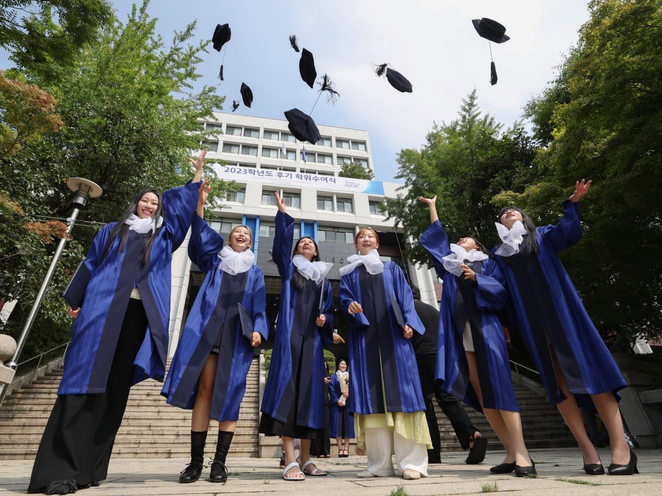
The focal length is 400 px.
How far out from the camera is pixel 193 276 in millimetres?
22890

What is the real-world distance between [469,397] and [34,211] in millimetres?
9659

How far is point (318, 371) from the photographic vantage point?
340 cm

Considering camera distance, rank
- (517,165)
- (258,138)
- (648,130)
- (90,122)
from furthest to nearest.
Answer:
(258,138)
(517,165)
(90,122)
(648,130)

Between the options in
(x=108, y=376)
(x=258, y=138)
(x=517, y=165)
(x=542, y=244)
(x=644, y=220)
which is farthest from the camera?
(x=258, y=138)

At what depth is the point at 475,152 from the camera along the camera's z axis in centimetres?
1497

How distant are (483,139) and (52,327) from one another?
15404 mm

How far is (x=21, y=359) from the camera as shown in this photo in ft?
38.3

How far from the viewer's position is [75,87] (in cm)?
1064

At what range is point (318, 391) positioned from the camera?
10.9ft

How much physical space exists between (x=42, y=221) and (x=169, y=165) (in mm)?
3989

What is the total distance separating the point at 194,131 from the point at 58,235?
24.1ft

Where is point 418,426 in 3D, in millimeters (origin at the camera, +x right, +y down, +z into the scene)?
(646, 1313, 2979)

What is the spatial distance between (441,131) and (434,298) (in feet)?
32.6

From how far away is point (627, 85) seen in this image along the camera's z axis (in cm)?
659

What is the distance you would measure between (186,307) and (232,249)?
66.1 ft

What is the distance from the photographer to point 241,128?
35357 mm

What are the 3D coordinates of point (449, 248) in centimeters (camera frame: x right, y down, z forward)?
(116, 1, 397)

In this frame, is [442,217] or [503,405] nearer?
[503,405]

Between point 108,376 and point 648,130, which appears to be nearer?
point 108,376

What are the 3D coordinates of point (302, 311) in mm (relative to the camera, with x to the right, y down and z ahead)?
(-251, 561, 3588)

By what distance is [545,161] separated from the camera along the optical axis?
9.96 meters
